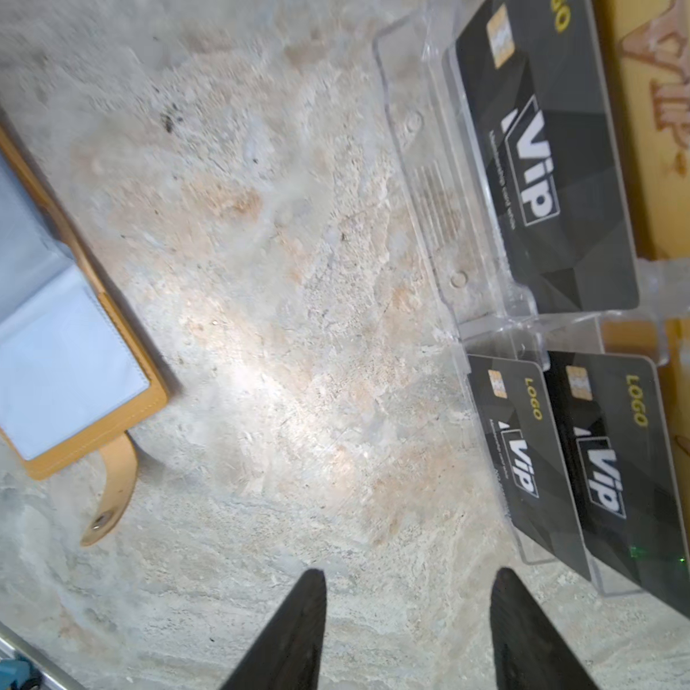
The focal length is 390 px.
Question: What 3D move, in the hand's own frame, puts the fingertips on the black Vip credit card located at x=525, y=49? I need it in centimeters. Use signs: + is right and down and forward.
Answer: (3.3, -11.3, 7.1)

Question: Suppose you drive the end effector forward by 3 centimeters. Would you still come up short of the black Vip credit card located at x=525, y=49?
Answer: Yes.

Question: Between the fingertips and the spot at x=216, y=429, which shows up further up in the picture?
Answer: The spot at x=216, y=429.

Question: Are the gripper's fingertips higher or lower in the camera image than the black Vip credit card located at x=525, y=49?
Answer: Lower.

